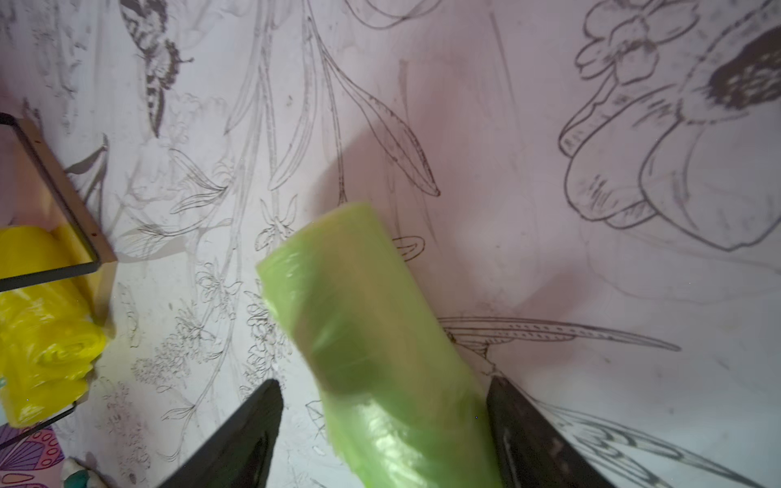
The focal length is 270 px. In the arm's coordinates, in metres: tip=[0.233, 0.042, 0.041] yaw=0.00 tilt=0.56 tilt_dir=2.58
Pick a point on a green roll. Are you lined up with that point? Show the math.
Green roll: at (371, 330)
Where the gripper would land: (385, 395)
Offset right in the image: about -0.003 m
Offset up in the image: about 0.023 m
Image right, in the arm's axes = (cos(yaw), sin(yaw)) = (cos(0.00), sin(0.00)) = (1.000, 0.000)
Image up, in the arm's axes = (-sin(yaw), cos(yaw)) = (0.000, 1.000)
Move = offset right * image right + offset up * image up = -0.003 * (1.000, 0.000) + 0.023 * (0.000, 1.000) = (-0.003, 0.023) m
Goal = tip + move = (0.233, 0.042) + (-0.003, 0.023) = (0.230, 0.065) m
Length of the move = sqrt((-0.003)^2 + 0.023^2) = 0.023 m
Lined up (within 0.02 m)? 0.023 >= 0.02, so no
